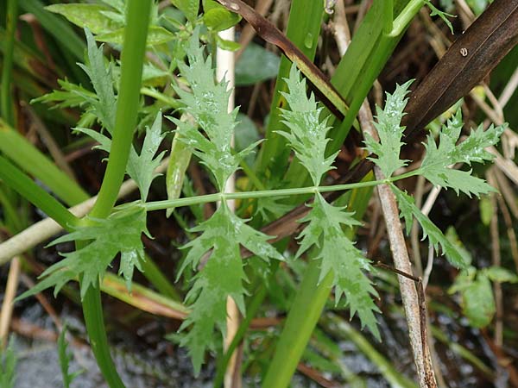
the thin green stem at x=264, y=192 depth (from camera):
23.6cm
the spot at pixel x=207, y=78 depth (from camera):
23.8cm
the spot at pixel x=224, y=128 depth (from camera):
23.5cm
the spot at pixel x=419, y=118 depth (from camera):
27.6cm
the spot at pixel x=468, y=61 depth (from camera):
26.5cm
